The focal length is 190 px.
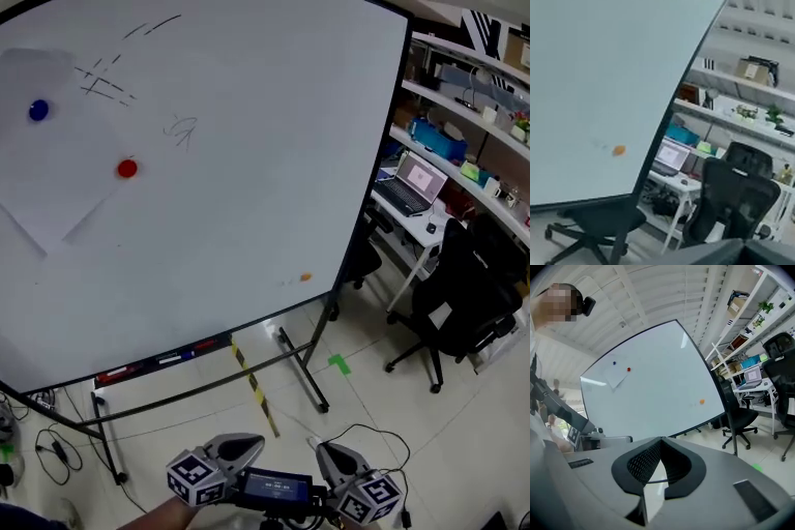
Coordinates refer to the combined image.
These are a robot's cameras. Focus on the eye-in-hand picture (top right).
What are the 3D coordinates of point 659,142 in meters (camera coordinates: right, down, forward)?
(-0.010, 0.038, 0.746)

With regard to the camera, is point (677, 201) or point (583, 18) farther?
point (677, 201)

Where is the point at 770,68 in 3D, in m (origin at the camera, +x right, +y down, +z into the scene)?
(1.147, -0.752, 1.875)

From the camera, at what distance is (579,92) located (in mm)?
414

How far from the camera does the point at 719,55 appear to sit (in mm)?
2965

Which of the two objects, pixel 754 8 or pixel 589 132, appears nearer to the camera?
pixel 589 132

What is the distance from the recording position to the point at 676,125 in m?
2.227

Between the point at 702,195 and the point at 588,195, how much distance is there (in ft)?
3.137

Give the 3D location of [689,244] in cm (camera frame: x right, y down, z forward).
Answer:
(14.6, 79.6, 127.8)

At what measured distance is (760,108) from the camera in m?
2.039

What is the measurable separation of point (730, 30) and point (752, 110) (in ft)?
5.474

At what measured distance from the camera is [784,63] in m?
2.283

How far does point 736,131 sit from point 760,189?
4.094 ft

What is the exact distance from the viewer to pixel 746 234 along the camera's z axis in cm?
110.8

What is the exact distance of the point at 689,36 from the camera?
637 mm

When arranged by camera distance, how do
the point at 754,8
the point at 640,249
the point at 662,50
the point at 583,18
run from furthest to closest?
the point at 754,8 → the point at 640,249 → the point at 662,50 → the point at 583,18

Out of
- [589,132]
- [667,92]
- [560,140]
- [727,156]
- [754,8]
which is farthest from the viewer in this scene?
[754,8]

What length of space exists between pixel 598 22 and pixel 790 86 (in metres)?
2.953

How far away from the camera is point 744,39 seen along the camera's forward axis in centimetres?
262.8

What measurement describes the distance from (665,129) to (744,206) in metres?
0.781

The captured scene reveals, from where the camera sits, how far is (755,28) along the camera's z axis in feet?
7.736

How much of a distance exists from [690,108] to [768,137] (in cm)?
93.7
